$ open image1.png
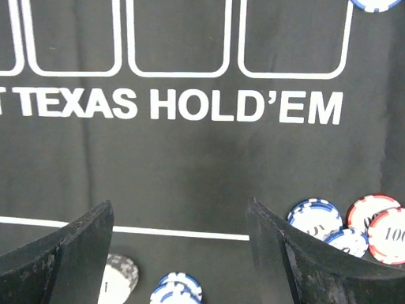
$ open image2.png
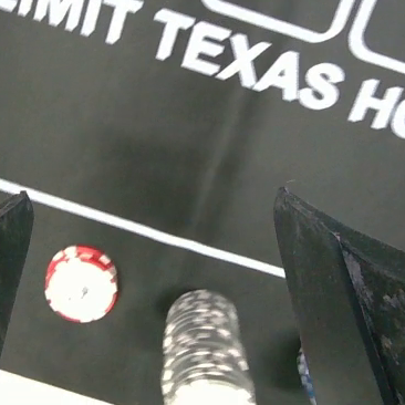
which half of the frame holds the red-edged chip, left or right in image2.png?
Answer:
Left.
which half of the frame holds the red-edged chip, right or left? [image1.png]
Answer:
Right.
